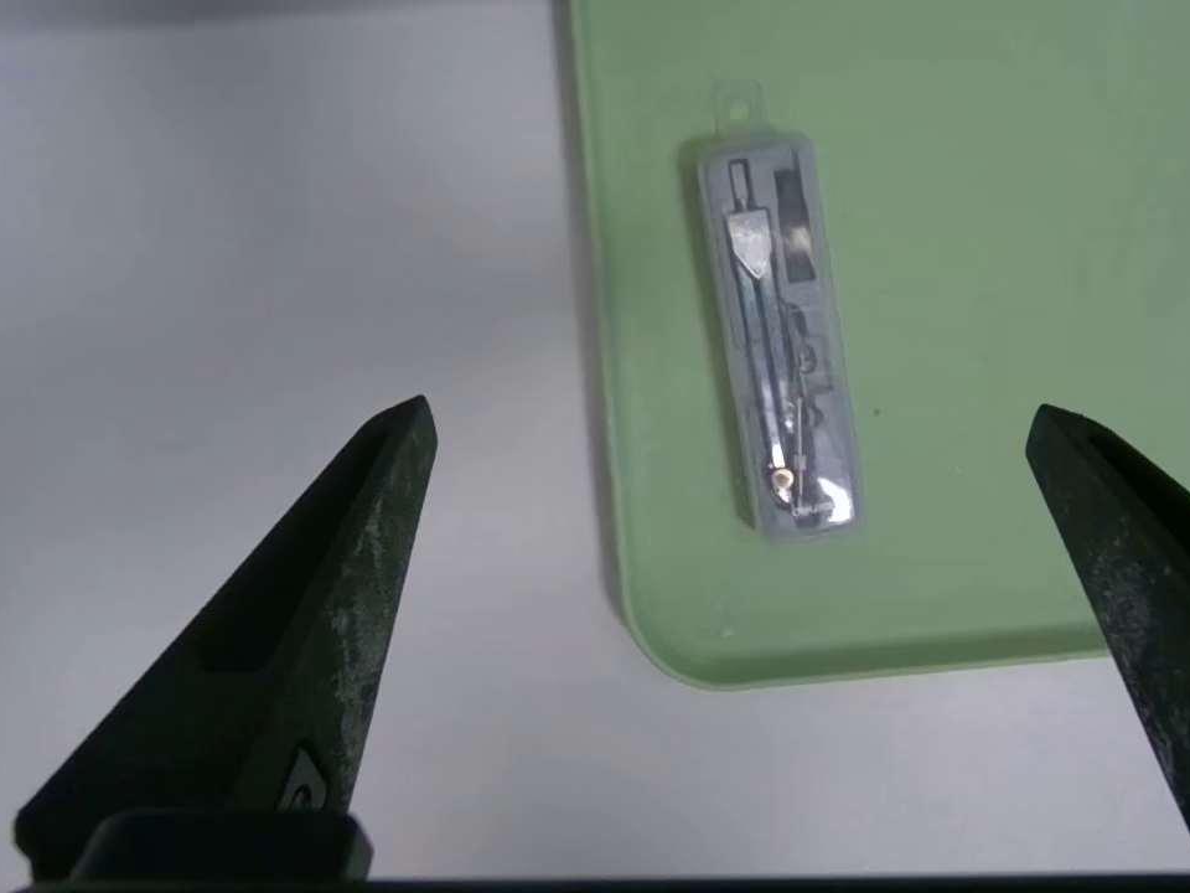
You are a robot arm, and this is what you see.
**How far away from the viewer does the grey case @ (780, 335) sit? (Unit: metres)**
It's 0.248 metres away.

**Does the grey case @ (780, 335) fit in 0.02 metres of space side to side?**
Nope

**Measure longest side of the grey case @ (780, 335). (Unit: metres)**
I make the grey case @ (780, 335) about 0.124 metres.

